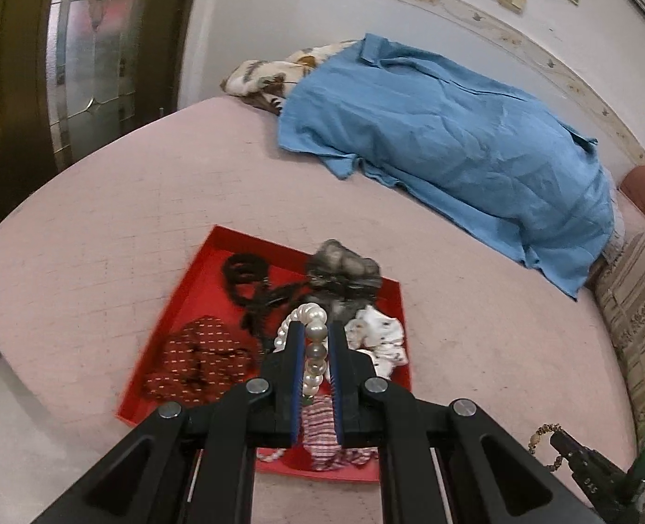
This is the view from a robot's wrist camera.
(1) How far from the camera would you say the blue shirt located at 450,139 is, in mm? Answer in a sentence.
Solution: The camera is 562 millimetres from the blue shirt located at 450,139.
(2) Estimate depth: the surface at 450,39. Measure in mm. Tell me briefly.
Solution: Maybe 635 millimetres.
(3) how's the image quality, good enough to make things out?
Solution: Yes, it's a bit soft and grainy but the main items are easy to make out.
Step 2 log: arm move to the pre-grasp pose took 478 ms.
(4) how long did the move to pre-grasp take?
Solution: 478 ms
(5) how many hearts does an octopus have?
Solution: three
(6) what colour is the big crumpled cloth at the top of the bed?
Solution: blue
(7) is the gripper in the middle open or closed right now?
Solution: nearly closed, small gap left
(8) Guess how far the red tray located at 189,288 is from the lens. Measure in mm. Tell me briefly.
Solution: Roughly 271 millimetres from the viewpoint.
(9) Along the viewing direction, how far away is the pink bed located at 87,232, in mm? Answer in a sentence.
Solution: It's about 282 millimetres away.
